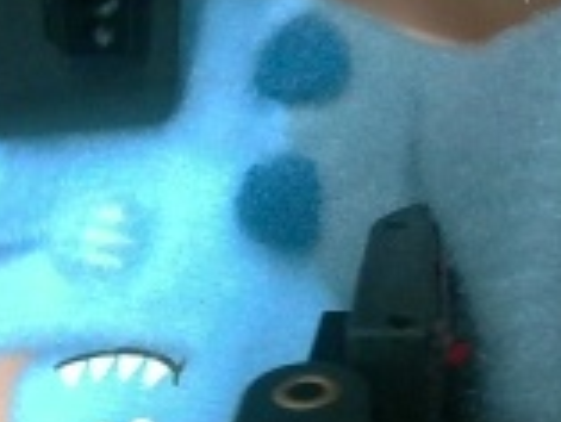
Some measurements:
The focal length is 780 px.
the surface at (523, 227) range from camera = 8.3 centimeters
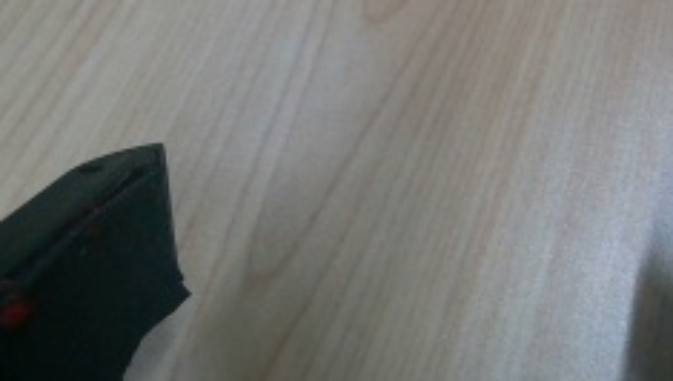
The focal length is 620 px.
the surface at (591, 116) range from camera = 11.3 centimeters
